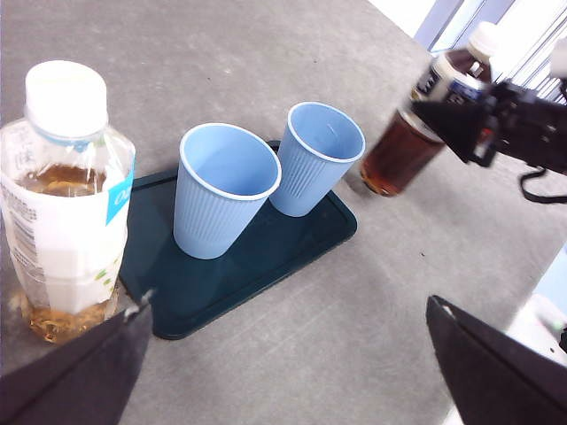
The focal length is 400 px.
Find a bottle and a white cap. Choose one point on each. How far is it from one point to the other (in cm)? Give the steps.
Bottle: pixel (457, 77), depth ≈ 40.1 cm
White cap: pixel (66, 92), depth ≈ 16.7 cm
Difference in the image plane ≈ 27.2 cm
Depth difference = 40.1 - 16.7 = 23.4 cm
Total distance = √(difference in the image plane² + depth difference²) = √(27.2² + 23.4²) = 35.9 cm
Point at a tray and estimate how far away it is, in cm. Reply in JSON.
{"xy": [196, 289], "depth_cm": 36.5}
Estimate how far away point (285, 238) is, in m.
0.443
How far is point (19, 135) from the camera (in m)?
0.181
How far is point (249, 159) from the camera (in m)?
0.365
